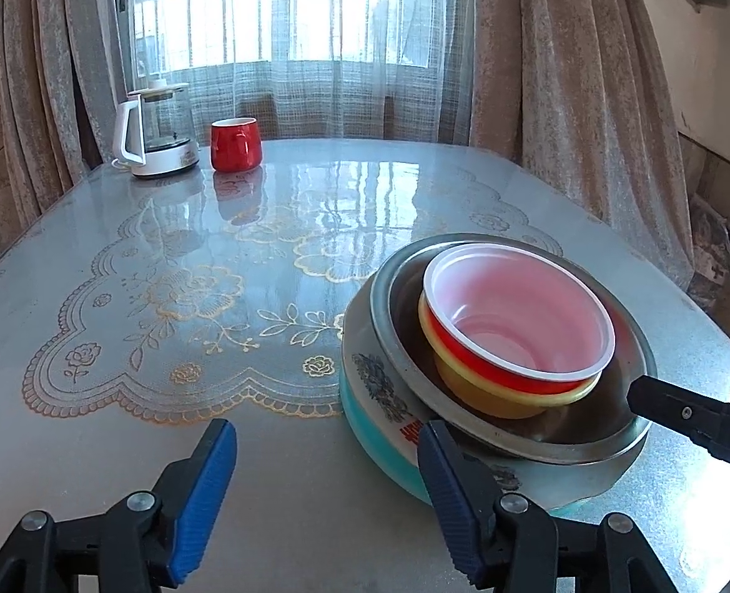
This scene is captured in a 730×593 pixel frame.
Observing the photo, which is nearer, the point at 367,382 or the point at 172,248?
the point at 367,382

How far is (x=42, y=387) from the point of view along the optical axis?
20.5cm

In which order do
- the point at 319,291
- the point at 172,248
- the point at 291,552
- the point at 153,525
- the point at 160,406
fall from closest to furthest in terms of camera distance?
the point at 153,525 < the point at 291,552 < the point at 160,406 < the point at 319,291 < the point at 172,248

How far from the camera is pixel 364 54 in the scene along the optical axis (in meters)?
0.979

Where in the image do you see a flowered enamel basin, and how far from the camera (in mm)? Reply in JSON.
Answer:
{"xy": [373, 364], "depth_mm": 180}

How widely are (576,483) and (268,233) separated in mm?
382

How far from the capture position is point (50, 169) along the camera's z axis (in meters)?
0.853

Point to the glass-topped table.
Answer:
[79, 451]

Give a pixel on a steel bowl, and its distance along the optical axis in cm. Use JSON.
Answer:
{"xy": [404, 339], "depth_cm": 18.7}

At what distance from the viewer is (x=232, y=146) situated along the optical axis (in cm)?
57.1

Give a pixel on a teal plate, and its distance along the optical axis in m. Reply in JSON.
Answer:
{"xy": [379, 451], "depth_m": 0.176}

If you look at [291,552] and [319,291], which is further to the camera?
[319,291]

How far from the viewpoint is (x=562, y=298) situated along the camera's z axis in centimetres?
22.5

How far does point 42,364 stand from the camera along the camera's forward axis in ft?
0.732

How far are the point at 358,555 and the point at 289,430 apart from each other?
0.281 ft

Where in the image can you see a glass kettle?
(154, 139)

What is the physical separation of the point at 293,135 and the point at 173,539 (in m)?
1.153

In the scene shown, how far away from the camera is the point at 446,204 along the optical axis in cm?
54.2

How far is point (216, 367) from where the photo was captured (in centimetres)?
24.8

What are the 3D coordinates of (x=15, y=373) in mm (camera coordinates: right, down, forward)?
(-282, 57, 210)

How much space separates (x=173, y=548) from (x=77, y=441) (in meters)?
0.190

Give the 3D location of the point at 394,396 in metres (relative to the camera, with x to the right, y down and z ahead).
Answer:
(0.014, 0.044, 0.167)

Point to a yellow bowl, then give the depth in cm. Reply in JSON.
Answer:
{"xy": [479, 389], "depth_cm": 17.1}
